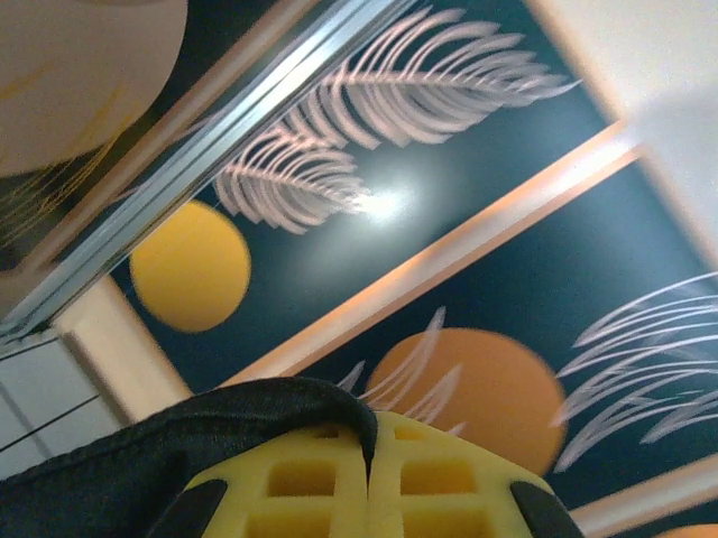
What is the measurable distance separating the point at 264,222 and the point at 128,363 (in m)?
0.30

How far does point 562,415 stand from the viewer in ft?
1.62

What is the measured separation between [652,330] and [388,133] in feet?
1.13

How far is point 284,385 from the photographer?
0.286 ft

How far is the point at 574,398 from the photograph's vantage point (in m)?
0.49

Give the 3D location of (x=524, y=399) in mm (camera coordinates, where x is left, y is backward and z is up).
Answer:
(-190, -501, -145)

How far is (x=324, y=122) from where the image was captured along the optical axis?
49.8 cm

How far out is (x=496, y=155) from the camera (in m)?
0.46

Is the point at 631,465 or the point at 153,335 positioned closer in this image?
the point at 631,465

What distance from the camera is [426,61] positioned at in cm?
45.9

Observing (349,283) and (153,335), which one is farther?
(153,335)

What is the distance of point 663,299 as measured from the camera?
44.6cm

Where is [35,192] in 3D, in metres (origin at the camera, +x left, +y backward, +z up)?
(0.298, -0.407, 0.074)

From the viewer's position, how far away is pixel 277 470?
0.07m

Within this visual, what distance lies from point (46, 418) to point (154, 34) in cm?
48.8

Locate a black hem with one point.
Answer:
(168, 454)

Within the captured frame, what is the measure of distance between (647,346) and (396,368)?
26.9 cm

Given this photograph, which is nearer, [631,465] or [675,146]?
[675,146]
